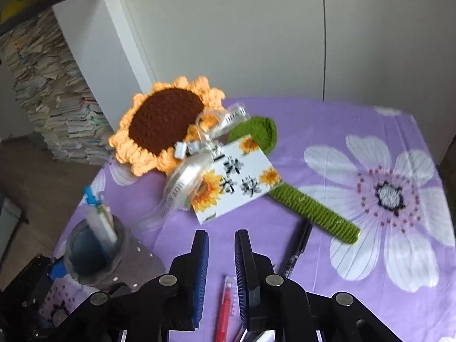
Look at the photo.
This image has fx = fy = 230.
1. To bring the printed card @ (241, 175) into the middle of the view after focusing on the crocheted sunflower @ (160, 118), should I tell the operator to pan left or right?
right
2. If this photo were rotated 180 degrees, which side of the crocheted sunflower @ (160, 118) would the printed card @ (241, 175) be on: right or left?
left
